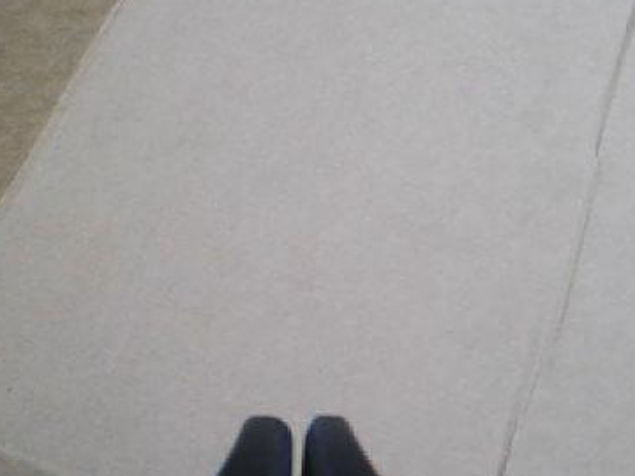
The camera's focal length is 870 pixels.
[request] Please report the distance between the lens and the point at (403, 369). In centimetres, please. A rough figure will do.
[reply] 28 centimetres.
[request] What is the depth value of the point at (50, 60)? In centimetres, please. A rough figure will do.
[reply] 34 centimetres.
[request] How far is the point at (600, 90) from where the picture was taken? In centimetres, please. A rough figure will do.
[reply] 33 centimetres.
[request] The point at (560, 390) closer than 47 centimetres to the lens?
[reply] Yes.
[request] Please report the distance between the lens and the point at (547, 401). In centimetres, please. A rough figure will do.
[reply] 28 centimetres.
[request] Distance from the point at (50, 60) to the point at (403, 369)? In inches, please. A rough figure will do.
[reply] 7 inches.
